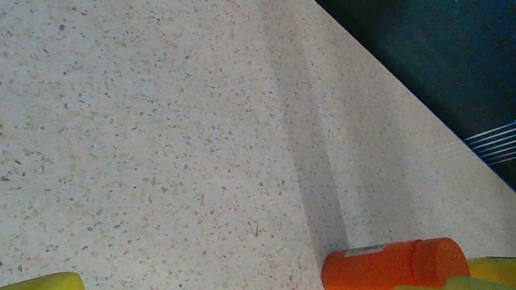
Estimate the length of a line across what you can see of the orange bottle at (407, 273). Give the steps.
Real span ≈ 11.7 cm
Endpoints: (324, 286), (468, 265)
Span in the image = √((468 - 324)² + (286 - 265)²) = 146 px
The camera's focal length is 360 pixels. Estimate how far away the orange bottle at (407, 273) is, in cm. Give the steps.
Distance = focal length · real span / span in the image = 360 · 11.7 / 146 = 28.8 cm
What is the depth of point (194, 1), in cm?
32.4
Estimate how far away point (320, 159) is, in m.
0.373
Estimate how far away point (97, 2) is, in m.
0.262
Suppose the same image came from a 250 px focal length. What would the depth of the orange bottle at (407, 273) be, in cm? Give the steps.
Distance = focal length · real span / span in the image = 250 · 11.7 / 146 = 20.0 cm
